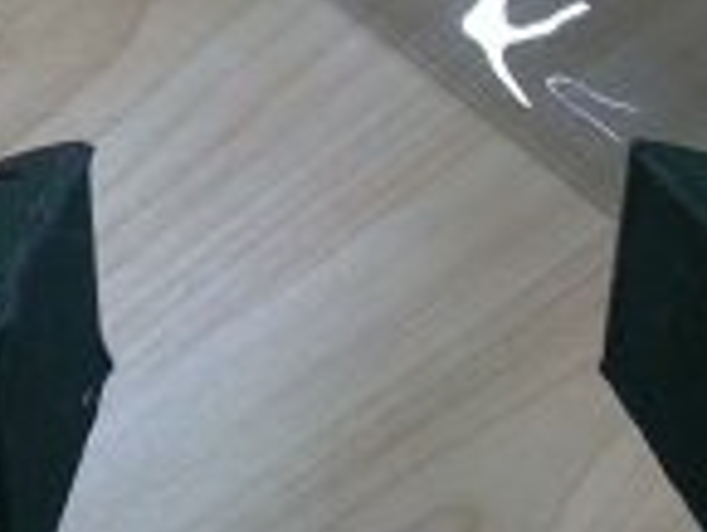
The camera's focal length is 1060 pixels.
proximity winner point (x=490, y=412) vs point (x=436, y=100) - Point (x=490, y=412).
point (x=611, y=470) depth - 16 cm.
camera depth of point (x=377, y=480) - 16 cm.
which farther point (x=143, y=485) vs point (x=636, y=153) - Point (x=143, y=485).
viewer distance to point (x=660, y=480) - 16 cm.
